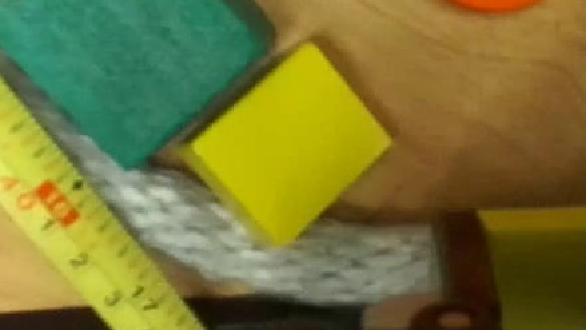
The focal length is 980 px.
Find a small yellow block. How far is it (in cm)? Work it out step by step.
Location: (291, 147)
Edges: (225, 204), (354, 92)
Size in the image = sqrt((354 - 225)^2 + (204 - 92)^2) = 171 px
True size: about 3.4 cm
Distance from the camera = focal length * true size / size in the image = 980 * 3.4 / 171 = 19.5 cm
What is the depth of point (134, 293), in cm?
19.7
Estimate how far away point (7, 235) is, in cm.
22.0
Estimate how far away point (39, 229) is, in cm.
19.0
